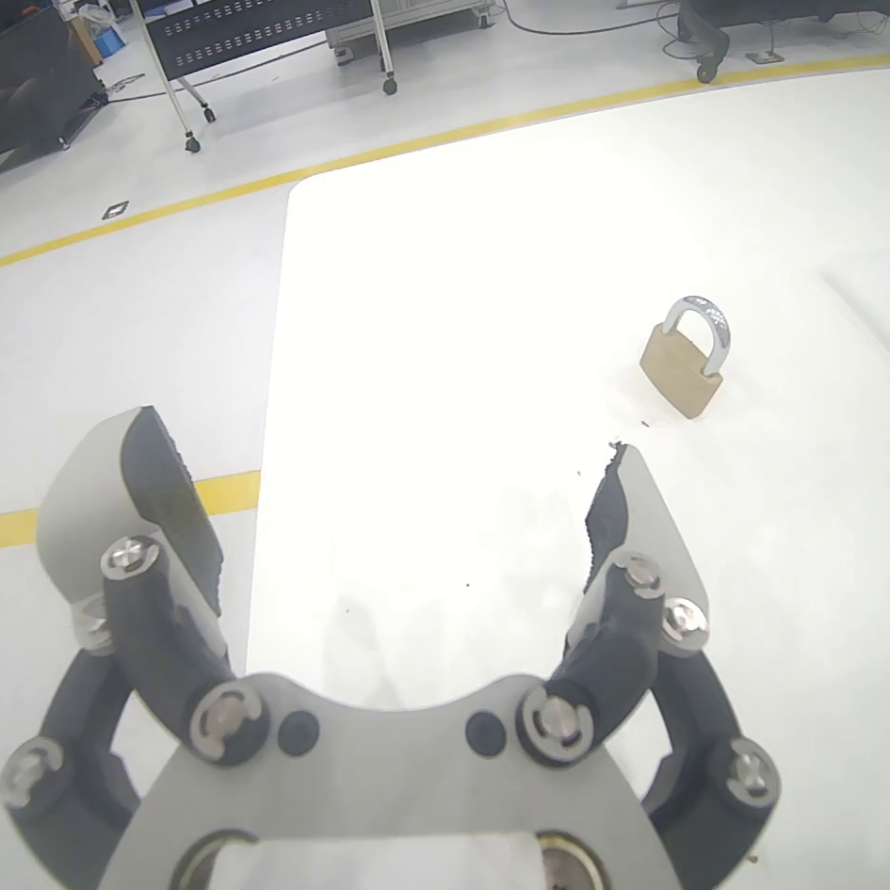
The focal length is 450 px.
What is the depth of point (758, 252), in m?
0.296
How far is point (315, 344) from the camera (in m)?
0.340
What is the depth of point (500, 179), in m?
0.404
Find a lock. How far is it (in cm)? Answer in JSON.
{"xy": [686, 367], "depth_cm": 23.0}
